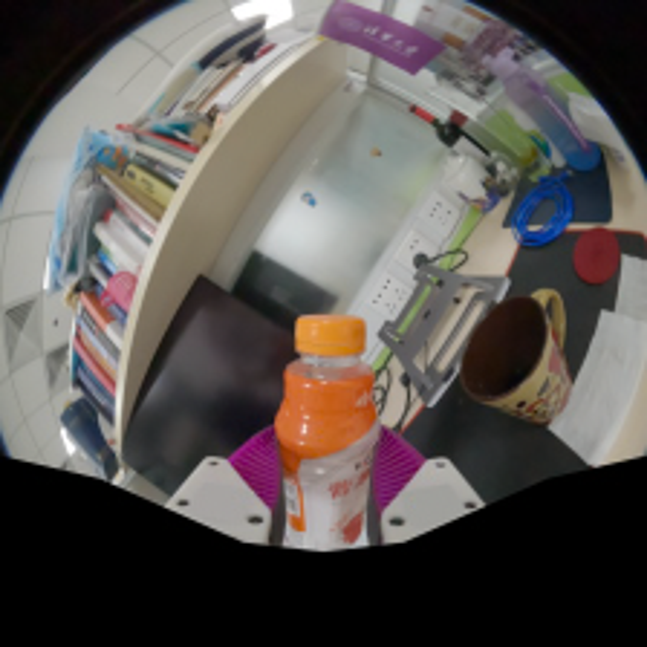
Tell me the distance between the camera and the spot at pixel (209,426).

48 cm

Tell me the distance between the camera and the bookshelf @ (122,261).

34 cm

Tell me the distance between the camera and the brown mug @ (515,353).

18 cm

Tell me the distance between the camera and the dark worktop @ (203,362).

48 cm

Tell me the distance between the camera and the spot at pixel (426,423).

33 cm

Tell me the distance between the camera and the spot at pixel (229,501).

7 cm

